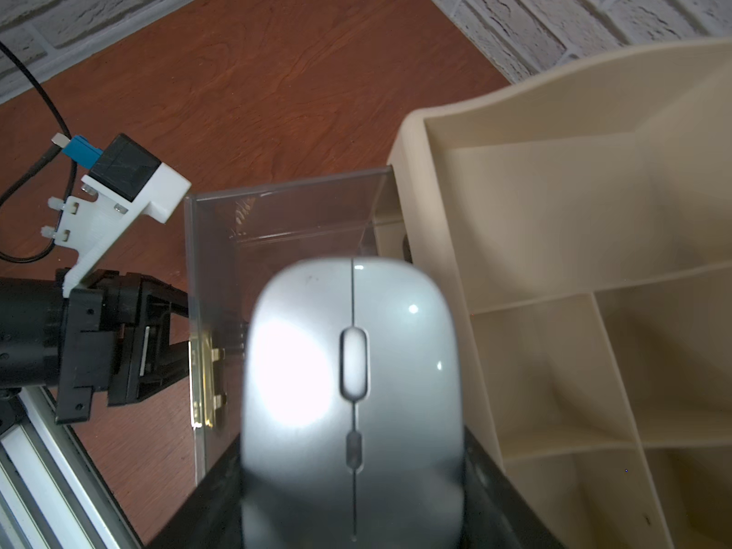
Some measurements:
| closer to camera (the point at column 129, row 449 vs the point at column 632, row 72) | point at column 632, row 72 |
| the point at column 158, row 368/the point at column 486, row 26 closer to camera | point at column 158, row 368 |
| viewer distance to the point at column 412, row 315 (centimetres) | 8.1 |
| the point at column 50, row 504/the point at column 402, row 56 farther from lens | point at column 402, row 56 |
| Distance (the point at column 158, row 368, the point at column 412, row 315) (centimetres) | 20.0 |
